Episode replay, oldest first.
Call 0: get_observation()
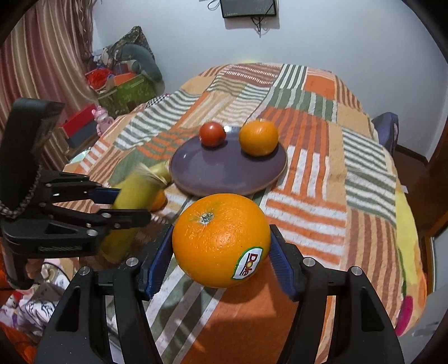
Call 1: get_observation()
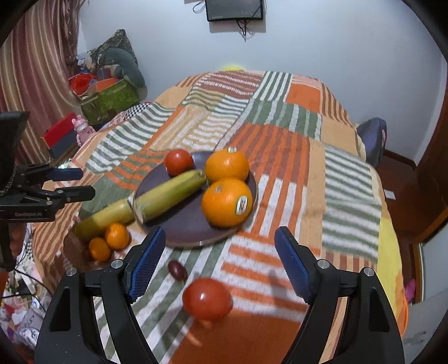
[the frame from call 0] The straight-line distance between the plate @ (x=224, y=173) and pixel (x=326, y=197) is 15.9 cm.
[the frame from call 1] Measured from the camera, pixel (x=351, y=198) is 23.6 cm away.
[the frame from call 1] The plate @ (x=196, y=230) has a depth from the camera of 22.0 cm.
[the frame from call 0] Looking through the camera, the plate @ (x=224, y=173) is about 26.8 cm away.
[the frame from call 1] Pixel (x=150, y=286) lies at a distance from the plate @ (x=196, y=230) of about 9.5 cm.
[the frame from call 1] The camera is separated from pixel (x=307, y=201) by 23.4 cm.
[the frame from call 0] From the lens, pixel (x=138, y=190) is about 15.8 cm away.
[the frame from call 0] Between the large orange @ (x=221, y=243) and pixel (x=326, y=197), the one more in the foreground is the large orange @ (x=221, y=243).
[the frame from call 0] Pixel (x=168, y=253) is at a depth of 9.6 cm.
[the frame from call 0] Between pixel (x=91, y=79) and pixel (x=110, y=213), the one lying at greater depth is pixel (x=91, y=79).
